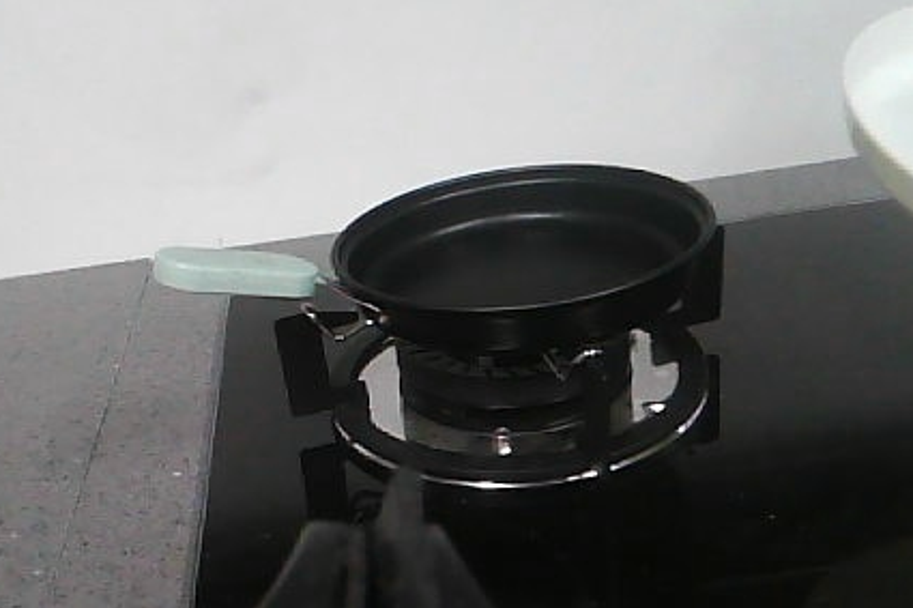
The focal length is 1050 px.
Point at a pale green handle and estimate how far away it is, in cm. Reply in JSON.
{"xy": [233, 271], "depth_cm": 40.7}
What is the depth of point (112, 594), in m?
0.42
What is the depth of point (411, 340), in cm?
42.9
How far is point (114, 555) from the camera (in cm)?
44.0
